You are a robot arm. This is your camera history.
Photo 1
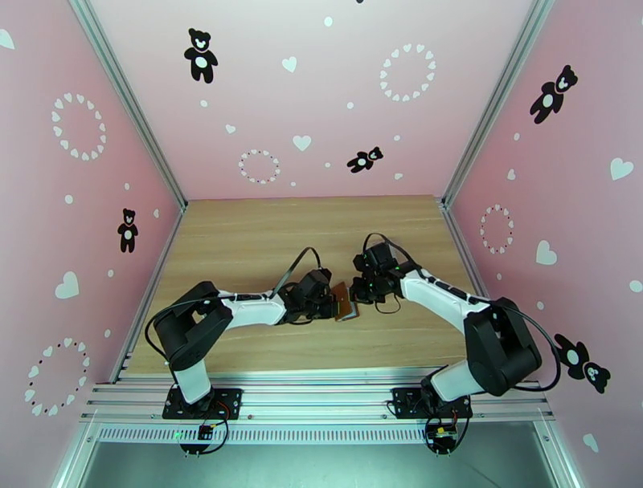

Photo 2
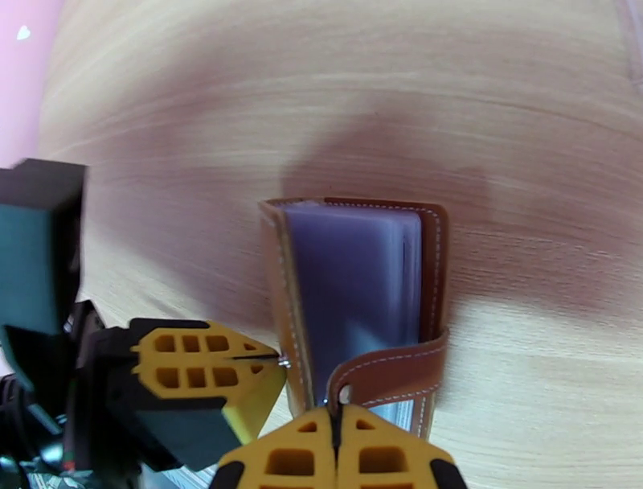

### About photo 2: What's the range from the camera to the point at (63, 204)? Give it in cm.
Roughly 6.9cm.

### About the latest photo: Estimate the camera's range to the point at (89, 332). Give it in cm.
Roughly 12.7cm.

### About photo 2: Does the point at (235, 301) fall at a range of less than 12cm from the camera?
No.

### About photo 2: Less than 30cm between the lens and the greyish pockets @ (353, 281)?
Yes.

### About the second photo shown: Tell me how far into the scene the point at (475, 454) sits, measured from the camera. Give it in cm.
Roughly 13.5cm.

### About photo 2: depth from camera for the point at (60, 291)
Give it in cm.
Roughly 7.4cm.

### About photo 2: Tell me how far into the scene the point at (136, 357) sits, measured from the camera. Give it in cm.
Roughly 11.4cm.

